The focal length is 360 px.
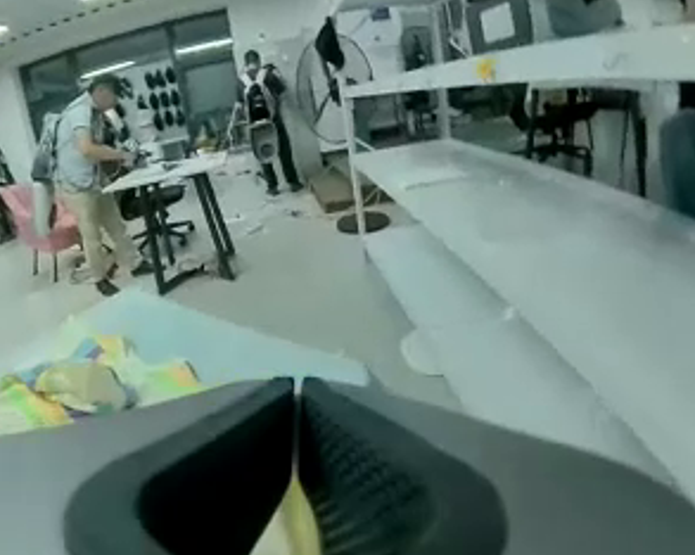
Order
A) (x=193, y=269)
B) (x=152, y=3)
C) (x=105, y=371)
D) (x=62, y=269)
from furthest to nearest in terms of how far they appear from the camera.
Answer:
1. (x=152, y=3)
2. (x=62, y=269)
3. (x=193, y=269)
4. (x=105, y=371)

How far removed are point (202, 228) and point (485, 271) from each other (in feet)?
9.58

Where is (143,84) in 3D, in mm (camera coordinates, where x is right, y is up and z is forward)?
(-2799, 2618, 3983)

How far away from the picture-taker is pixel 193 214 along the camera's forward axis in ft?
11.52

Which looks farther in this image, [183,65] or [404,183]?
[183,65]

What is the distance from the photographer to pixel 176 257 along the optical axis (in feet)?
8.49

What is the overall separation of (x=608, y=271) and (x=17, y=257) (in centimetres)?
476.6

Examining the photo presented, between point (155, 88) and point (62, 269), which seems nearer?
point (62, 269)

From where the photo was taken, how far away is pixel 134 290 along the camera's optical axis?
2.384ft

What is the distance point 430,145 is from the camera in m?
1.79

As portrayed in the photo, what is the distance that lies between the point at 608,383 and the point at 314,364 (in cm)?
41.1

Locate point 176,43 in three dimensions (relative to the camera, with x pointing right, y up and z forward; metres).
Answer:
(-2.289, 3.146, 3.868)

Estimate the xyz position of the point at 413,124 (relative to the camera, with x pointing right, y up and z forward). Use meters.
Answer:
(1.010, 2.181, 4.903)

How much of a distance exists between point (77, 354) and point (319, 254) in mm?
1886

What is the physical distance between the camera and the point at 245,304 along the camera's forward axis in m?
1.92

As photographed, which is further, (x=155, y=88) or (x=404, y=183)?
(x=155, y=88)

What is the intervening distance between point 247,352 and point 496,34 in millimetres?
862

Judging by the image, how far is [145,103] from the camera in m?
4.10

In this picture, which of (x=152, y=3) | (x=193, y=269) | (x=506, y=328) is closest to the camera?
(x=506, y=328)

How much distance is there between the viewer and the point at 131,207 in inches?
104.09

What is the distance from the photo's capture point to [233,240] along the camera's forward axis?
2.75 m

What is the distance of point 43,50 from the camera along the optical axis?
129.61 inches

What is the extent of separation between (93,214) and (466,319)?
231.4 centimetres
